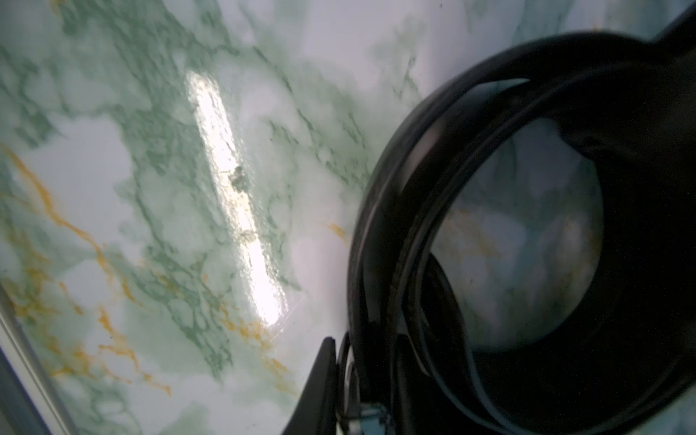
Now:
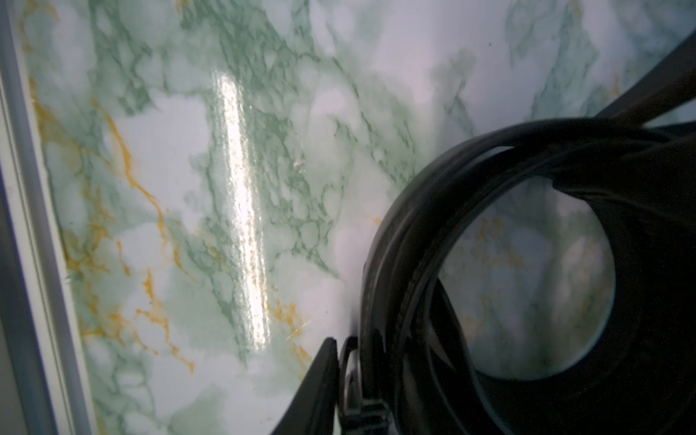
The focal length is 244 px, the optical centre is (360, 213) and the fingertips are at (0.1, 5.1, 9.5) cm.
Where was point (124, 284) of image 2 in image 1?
[79, 323]
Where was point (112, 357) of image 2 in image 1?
[86, 390]
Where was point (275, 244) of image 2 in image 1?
[227, 264]
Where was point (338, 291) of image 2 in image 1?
[302, 303]
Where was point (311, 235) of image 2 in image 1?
[264, 250]
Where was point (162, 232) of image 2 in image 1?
[105, 267]
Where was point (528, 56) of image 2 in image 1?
[488, 13]
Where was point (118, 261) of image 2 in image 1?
[66, 301]
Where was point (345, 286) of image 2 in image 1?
[309, 297]
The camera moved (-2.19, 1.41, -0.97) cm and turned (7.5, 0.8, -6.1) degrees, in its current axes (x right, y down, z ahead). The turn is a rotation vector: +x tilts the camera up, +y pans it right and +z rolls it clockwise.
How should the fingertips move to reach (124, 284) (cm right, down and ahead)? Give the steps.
In image 1: (79, 323)
Lens distortion: small
Without the rotation = (79, 323) rotated by (-7.5, -0.8, 6.1) degrees = (40, 332)
Disparity in x = 40 − 124 = -84 px
Pixels from centre = 40 − 360 = -320 px
Depth = (focal length × move right − pixels from centre × move ahead) ÷ disparity = (244 × (-2.19) − (-320) × (-0.97)) ÷ (-84) = (-534.36 − 310.4) ÷ (-84) = -844.76 ÷ (-84) = 10.1 cm
Right of the camera ≈ -9.9 cm
Down from the camera ≈ 2.8 cm
From the fingertips = (right, down, depth) − fingertips = (-9.9, 2.8, 10.1) − (0.1, 5.1, 9.5) = (-10.0, -2.3, 0.6) cm
Between the fingers? no
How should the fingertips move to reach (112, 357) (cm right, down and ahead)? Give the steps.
In image 1: (86, 390)
Lens distortion: small
Without the rotation = (86, 390) rotated by (-7.5, -0.8, 6.1) degrees = (27, 412)
Disparity in x = 27 − 112 = -85 px
Pixels from centre = 27 − 360 = -333 px
Depth = (focal length × move right − pixels from centre × move ahead) ÷ disparity = (244 × (-2.19) − (-333) × (-0.97)) ÷ (-85) = (-534.36 − 323.01) ÷ (-85) = -857.37 ÷ (-85) = 10.1 cm
Right of the camera ≈ -10.3 cm
Down from the camera ≈ 5.6 cm
From the fingertips = (right, down, depth) − fingertips = (-10.3, 5.6, 10.1) − (0.1, 5.1, 9.5) = (-10.4, 0.5, 0.6) cm
Between the fingers? no
